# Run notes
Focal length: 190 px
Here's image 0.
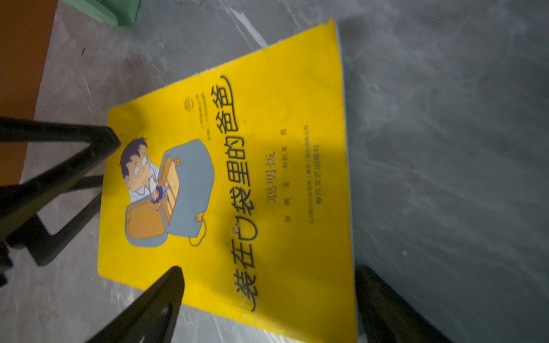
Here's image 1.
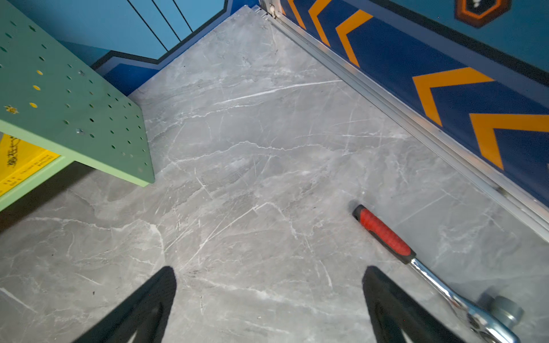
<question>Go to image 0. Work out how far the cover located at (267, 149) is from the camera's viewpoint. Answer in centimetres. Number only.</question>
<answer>10.9</answer>
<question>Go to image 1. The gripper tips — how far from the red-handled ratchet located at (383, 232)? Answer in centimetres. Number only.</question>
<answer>16.5</answer>
